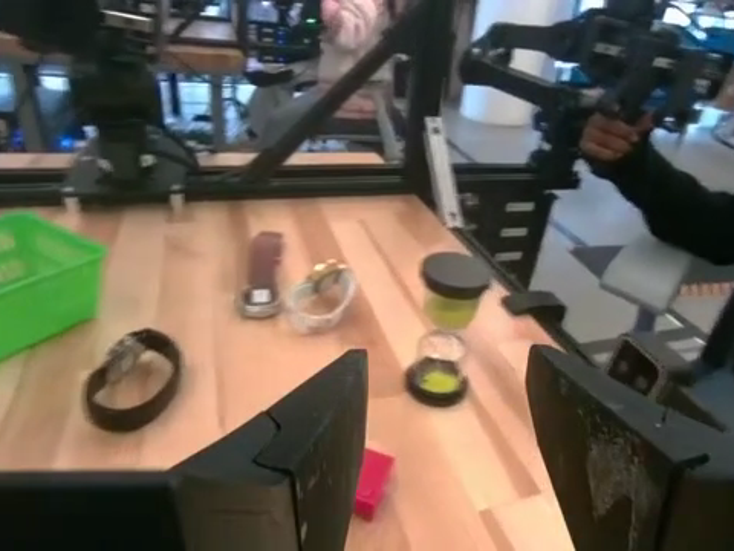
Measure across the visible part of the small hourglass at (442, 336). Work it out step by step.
True size: about 10.9 cm
Edge pixels: (429, 405), (460, 253)
Size in the image = sqrt((460 - 429)^2 + (405 - 253)^2) = 155 px
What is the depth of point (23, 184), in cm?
55.4
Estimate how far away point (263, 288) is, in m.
0.429
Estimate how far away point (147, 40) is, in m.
0.383
